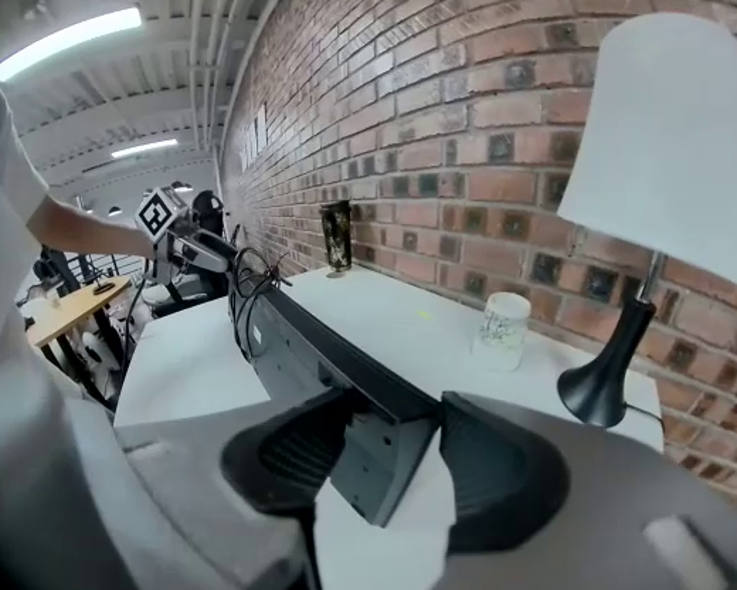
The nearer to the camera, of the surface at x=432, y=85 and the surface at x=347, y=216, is the surface at x=432, y=85.
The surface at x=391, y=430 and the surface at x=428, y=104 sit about 49 centimeters from each other.
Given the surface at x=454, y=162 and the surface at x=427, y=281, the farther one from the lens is the surface at x=427, y=281.
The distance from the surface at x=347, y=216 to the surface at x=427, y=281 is 29 centimeters.
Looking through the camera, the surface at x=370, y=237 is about 59 centimeters away.
